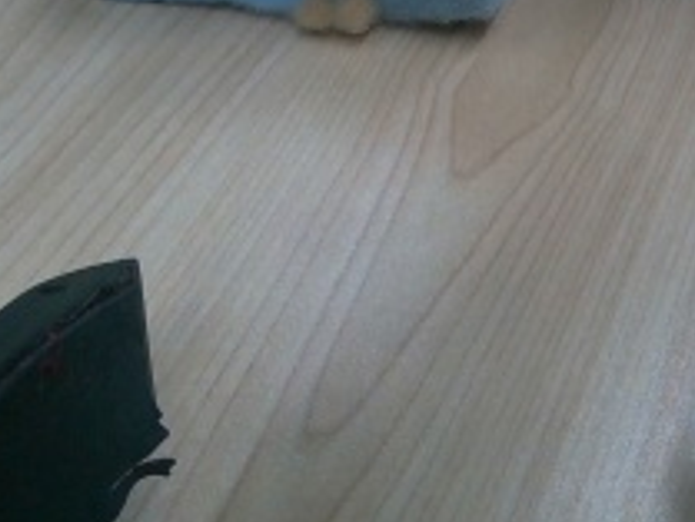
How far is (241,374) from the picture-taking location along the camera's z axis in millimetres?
122

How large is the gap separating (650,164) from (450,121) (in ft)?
0.14

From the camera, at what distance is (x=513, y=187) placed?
13.8 centimetres

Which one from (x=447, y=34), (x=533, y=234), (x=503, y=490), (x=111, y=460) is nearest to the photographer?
(x=111, y=460)

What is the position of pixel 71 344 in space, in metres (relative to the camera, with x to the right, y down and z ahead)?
(-0.026, 0.008, 0.072)

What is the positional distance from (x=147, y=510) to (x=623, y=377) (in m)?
0.08

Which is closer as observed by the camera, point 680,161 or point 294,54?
point 680,161

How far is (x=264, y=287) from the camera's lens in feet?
0.43

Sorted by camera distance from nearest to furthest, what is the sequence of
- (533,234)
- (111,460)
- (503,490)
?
(111,460), (503,490), (533,234)

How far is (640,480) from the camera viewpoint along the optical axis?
0.341 feet

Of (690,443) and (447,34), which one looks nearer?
(690,443)

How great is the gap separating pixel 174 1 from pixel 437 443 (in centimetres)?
13.0

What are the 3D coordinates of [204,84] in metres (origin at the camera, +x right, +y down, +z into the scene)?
(-0.031, -0.039, 0.165)

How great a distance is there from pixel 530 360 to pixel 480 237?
26 millimetres

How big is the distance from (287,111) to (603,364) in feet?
0.28

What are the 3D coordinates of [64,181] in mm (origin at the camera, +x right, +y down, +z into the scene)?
(-56, -16, 152)

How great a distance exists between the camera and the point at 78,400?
0.242 ft

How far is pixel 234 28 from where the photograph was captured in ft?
0.57

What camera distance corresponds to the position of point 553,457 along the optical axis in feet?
0.35

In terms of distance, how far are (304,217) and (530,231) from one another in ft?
0.14

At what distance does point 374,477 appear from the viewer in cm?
10.9

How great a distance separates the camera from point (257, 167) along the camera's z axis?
0.15 metres

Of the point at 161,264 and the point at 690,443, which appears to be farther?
the point at 161,264
